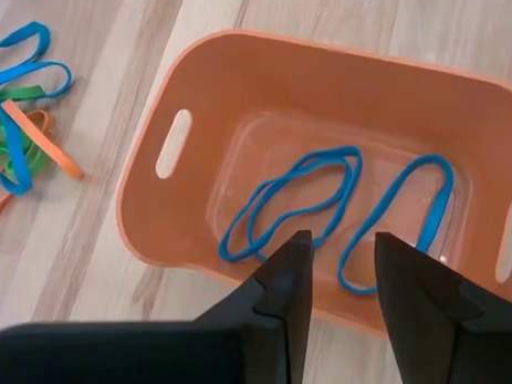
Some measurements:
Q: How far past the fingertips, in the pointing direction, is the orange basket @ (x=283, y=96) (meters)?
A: approx. 0.094m
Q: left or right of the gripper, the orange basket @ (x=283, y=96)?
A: left
